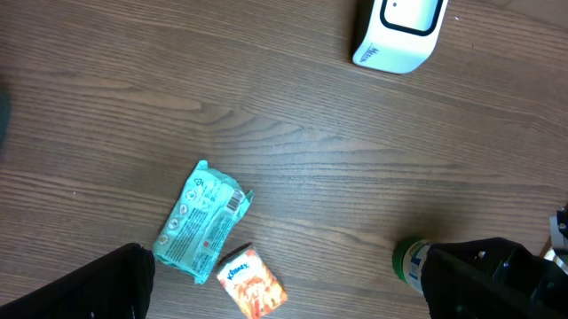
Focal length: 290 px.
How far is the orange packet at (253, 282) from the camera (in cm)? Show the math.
True size ≈ 5.2 cm
Endpoints: (232, 298), (270, 271)
Apparent size = √((270 - 232)² + (298 - 271)²) = 47 px
Distance from the camera = focal length · true size / apparent size = 290 · 5.2 / 47 = 32.1 cm
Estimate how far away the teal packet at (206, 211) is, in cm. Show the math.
True size ≈ 11.4 cm
Endpoints: (175, 267), (227, 176)
Apparent size = √((227 - 175)² + (267 - 176)²) = 105 px
Distance from the camera = focal length · true size / apparent size = 290 · 11.4 / 105 = 31.5 cm
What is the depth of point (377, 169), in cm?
39.1
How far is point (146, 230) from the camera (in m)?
0.338
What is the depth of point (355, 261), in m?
0.380
